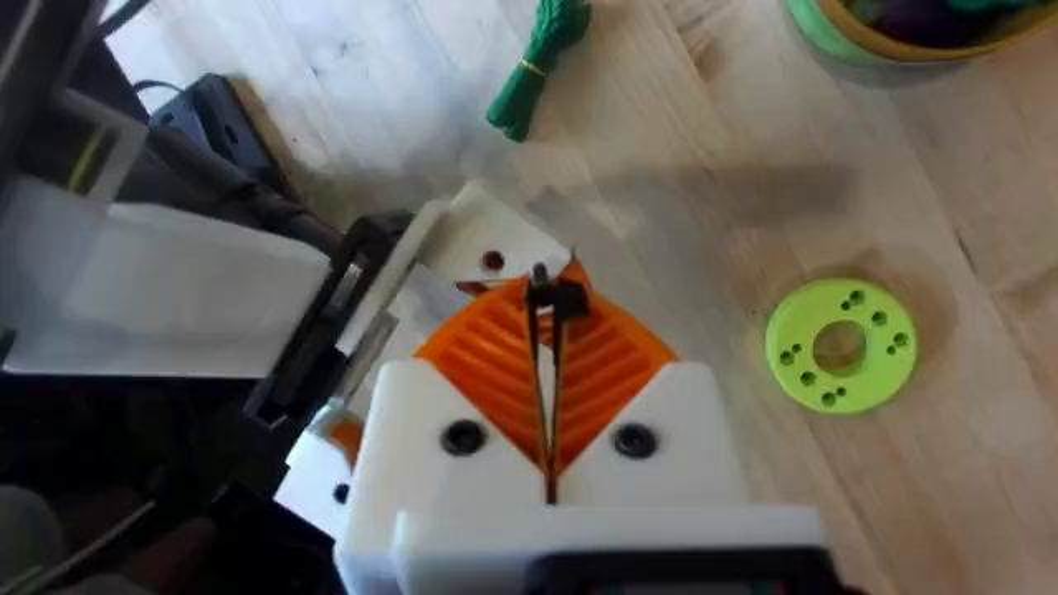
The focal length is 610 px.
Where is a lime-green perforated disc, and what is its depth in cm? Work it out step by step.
Position in the image: (843, 390)
Edges: (766, 347), (916, 347)
Size in the image = 916 − 766 = 150 px
Actual size ≈ 9.1 cm
Distance = focal length × actual size ÷ size in the image = 610 × 9.1 ÷ 150 = 37.0 cm
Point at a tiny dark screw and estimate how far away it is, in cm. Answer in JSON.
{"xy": [465, 435], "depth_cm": 13.0}
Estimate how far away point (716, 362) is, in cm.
42.0
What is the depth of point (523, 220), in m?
0.248
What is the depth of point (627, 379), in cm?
15.6
